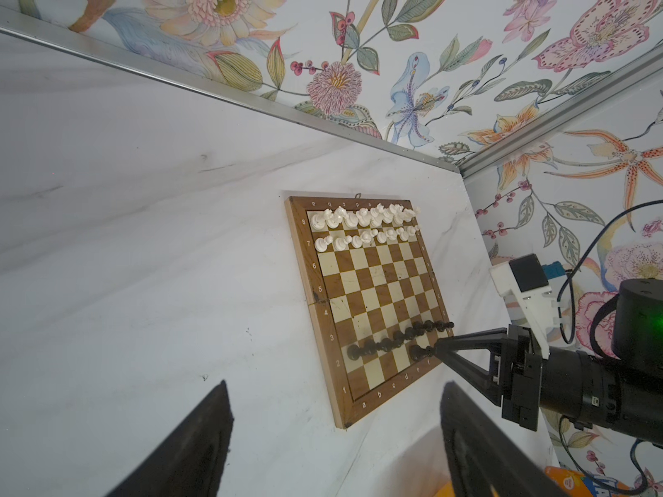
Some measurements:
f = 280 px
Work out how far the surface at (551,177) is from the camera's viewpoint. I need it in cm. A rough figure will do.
60 centimeters or so.
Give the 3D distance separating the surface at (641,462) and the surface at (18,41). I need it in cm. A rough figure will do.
102 centimeters or so.
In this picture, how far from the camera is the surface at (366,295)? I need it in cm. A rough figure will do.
I'd estimate 35 centimeters.
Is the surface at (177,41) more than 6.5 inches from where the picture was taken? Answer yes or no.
yes
